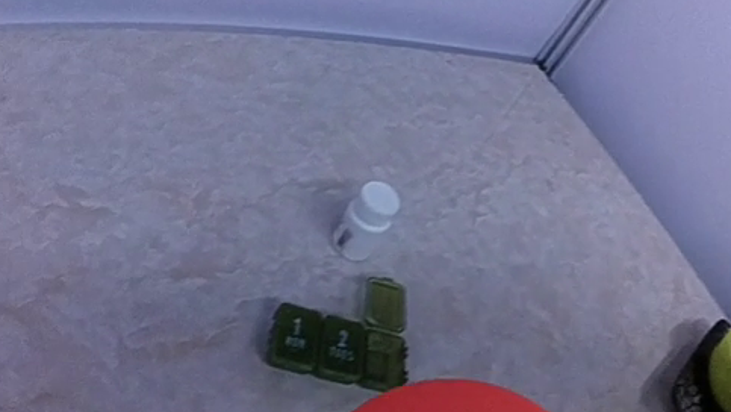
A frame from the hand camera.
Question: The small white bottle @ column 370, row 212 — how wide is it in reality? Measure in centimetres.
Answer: Close to 3.1 cm.

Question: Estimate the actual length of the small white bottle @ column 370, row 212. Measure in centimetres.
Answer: Around 6.3 cm long.

